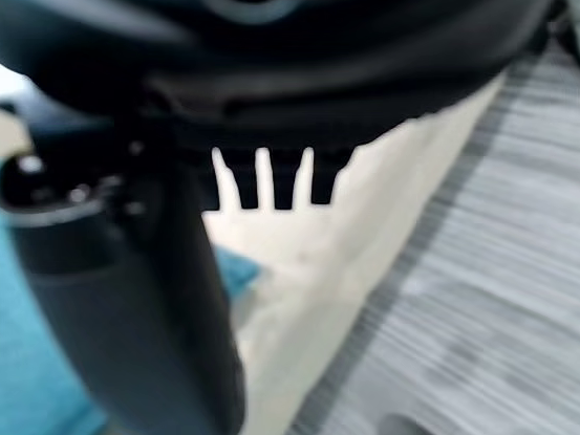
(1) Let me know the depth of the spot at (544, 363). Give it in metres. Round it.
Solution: 0.49 m
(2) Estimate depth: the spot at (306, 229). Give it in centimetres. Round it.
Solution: 33 cm
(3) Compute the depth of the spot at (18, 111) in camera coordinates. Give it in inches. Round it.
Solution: 2 in
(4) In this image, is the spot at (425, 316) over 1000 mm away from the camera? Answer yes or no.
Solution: no
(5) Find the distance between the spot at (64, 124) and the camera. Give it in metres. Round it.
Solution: 0.06 m
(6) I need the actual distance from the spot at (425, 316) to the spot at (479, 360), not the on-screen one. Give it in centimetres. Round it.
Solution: 10 cm
